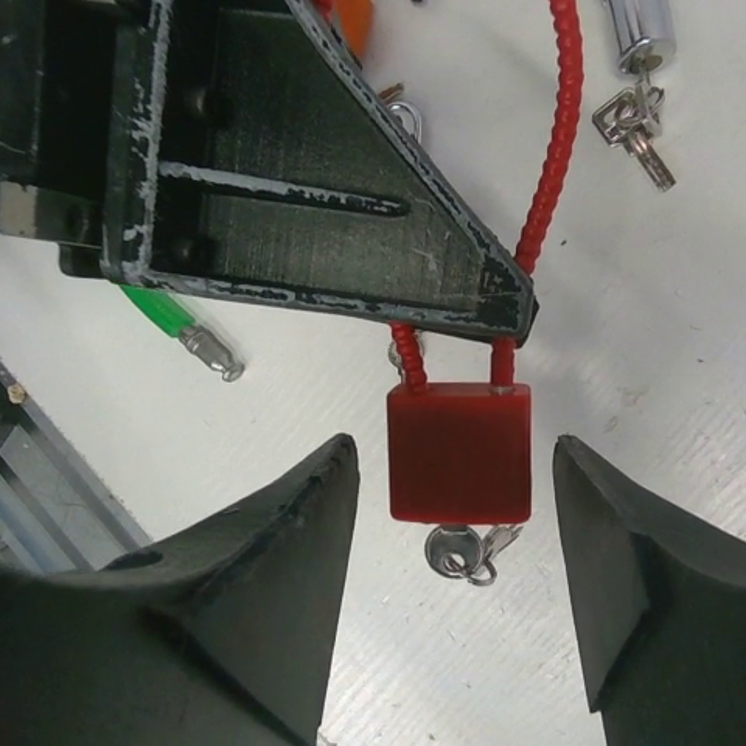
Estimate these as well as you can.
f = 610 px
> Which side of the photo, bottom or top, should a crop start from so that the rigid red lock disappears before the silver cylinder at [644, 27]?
Bottom.
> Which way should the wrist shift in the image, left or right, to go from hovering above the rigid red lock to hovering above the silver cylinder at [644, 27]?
Right.
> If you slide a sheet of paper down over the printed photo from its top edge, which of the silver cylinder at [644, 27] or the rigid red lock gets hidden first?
The silver cylinder.
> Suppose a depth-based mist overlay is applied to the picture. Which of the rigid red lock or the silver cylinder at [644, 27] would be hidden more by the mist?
The silver cylinder.
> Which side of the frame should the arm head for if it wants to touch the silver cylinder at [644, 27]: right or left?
Right.
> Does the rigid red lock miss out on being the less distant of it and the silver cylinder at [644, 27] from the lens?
No.
